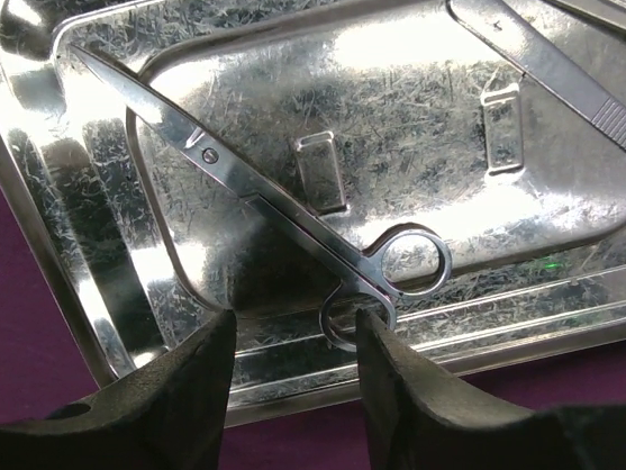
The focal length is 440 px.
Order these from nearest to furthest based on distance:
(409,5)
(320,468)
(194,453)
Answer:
(194,453), (409,5), (320,468)

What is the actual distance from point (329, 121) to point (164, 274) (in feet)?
0.250

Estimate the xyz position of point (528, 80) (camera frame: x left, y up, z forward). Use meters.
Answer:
(-0.067, 0.048, 0.134)

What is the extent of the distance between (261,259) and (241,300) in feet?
0.058

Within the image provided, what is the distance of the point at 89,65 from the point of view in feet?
0.423

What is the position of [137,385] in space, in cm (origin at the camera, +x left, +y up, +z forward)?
(3.4, -2.9, 8.5)

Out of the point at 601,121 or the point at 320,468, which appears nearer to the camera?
the point at 601,121

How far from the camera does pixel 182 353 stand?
0.338 ft

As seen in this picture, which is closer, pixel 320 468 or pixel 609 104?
pixel 609 104

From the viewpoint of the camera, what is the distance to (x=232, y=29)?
0.416ft

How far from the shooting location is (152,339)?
0.525ft

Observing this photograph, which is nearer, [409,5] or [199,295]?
[409,5]

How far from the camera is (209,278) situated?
0.502ft

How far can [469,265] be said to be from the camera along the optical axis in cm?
15.5

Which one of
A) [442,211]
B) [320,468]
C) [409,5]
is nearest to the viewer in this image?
[409,5]

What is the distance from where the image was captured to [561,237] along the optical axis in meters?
0.152

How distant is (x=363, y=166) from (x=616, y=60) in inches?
3.32

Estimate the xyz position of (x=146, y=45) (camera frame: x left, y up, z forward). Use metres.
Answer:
(0.048, 0.055, 0.128)

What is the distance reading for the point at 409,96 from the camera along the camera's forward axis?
0.135 meters

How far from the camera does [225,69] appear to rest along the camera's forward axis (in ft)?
0.428

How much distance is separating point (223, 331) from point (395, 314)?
0.215ft

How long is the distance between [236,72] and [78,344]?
10.6cm
